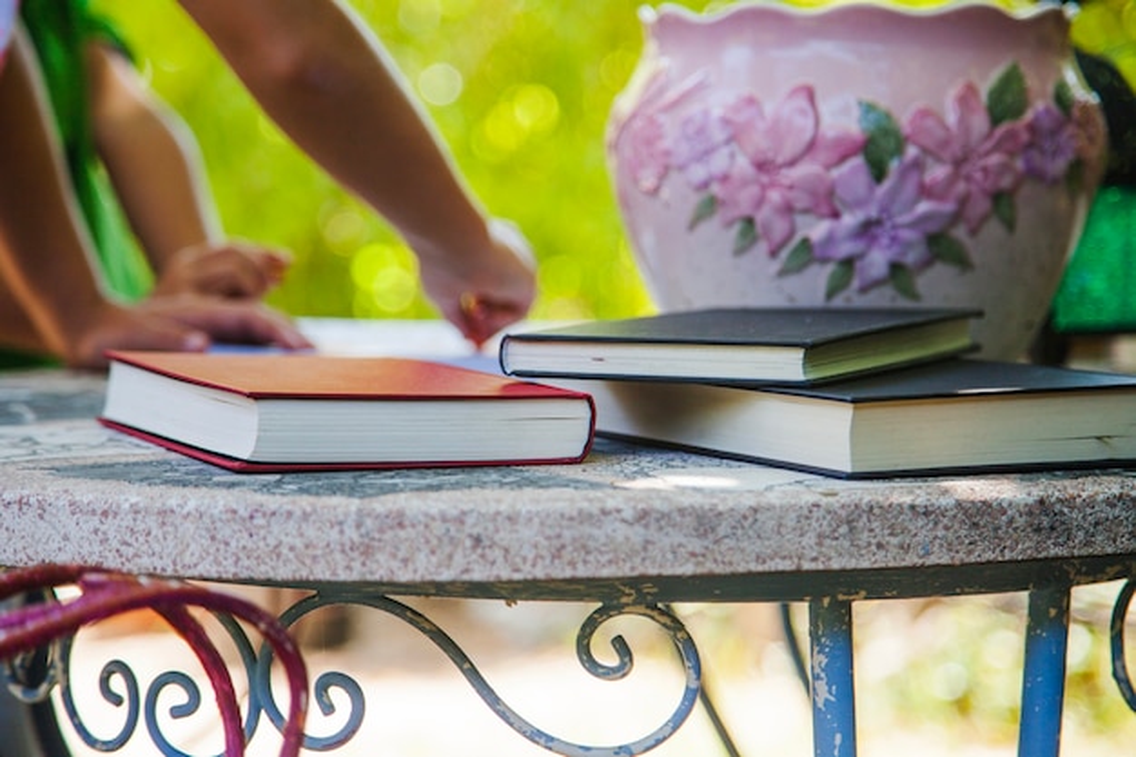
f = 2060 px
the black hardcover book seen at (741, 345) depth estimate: 85.2 cm
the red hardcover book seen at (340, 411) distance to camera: 83.0 cm
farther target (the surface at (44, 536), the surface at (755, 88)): the surface at (755, 88)
